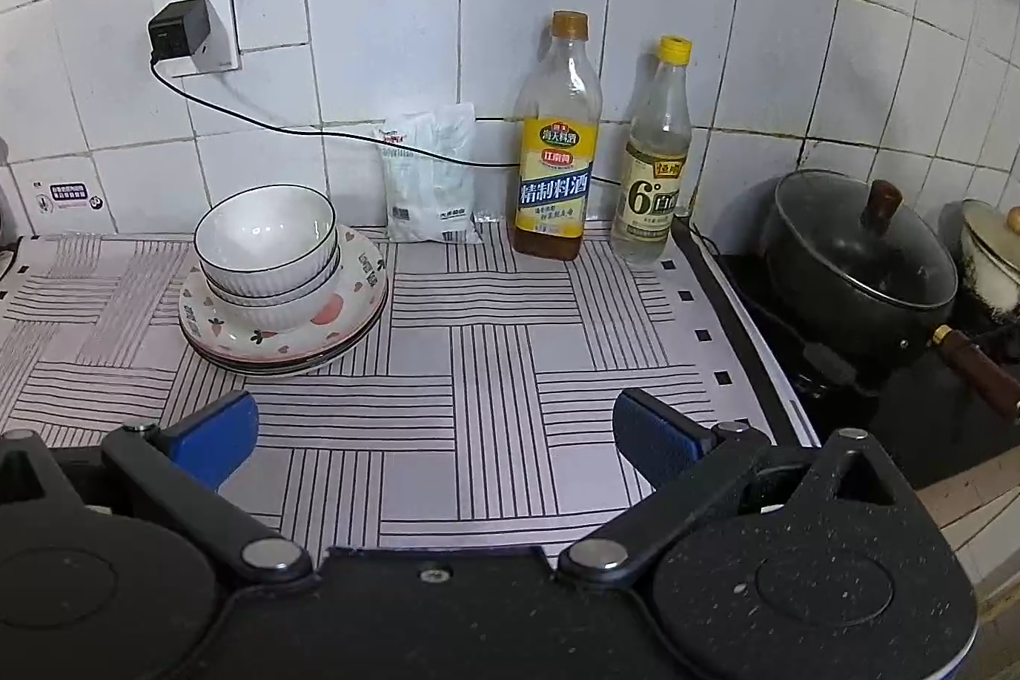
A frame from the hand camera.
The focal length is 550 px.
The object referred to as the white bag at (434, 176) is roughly 13.6 centimetres long.
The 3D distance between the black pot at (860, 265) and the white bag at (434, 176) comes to 51.7 centimetres.
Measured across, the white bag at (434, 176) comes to 8.6 centimetres.
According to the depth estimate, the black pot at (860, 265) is 51.4 centimetres from the camera.
